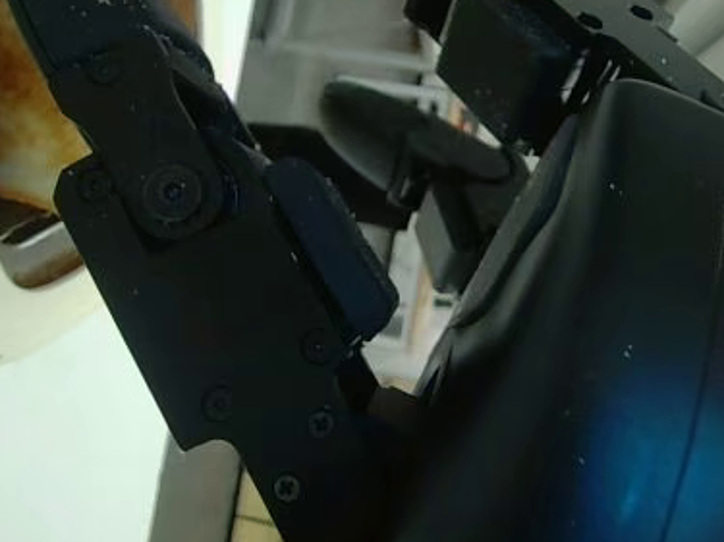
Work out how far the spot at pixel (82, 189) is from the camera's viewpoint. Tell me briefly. Depth: 2.9 inches.
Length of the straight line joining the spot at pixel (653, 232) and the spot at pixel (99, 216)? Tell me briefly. They're about 2.6 inches apart.
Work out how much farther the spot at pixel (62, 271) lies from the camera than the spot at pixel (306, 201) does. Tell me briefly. Just about 2.7 inches.
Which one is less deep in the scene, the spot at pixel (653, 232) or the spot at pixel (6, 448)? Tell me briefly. Pretty sure it's the spot at pixel (653, 232).
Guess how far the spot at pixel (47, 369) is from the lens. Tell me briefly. Estimated at 15.7 inches.
